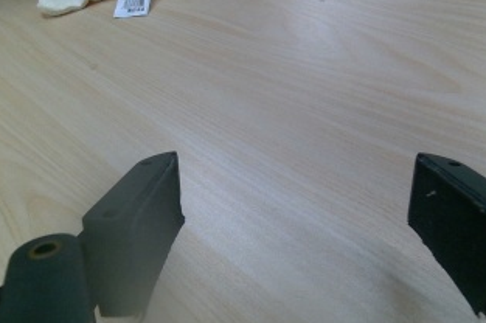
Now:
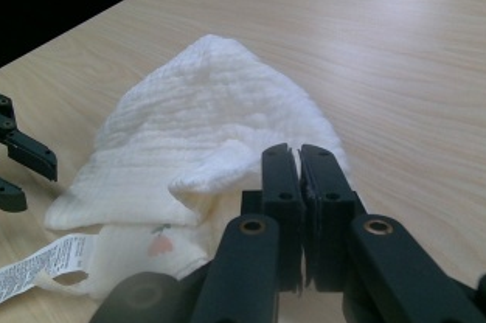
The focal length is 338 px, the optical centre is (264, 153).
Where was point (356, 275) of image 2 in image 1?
on the gripper
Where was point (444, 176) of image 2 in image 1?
[427, 10]
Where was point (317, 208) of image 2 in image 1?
on the gripper
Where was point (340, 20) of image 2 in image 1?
out of view
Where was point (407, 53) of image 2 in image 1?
out of view
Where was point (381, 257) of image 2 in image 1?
on the gripper
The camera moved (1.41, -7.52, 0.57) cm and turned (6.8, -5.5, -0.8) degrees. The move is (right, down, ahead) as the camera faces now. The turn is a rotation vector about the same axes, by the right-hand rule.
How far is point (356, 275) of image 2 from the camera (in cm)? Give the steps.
Same point in image 1: it moves with the camera, so can't triangulate
Estimated depth: about 7.3 cm
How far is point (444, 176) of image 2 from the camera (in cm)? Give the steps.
Same point in image 1: (427, 10)
Lens distortion: small
With the camera's turn undone = (427, 10) rotated by (-6.8, 5.5, 0.8) degrees = (463, 52)
Shift in y = 52 - 176 = -124 px
Pixels from centre = 52 - 153 = -101 px
Depth = (focal length * move down - pixels from centre * move ahead) / shift = (338 * (-7.52) - (-101) * 0.57) / (-124) = (-2541.76 - (-57.57)) / (-124) = -2484.19 / (-124) = 20.0 cm
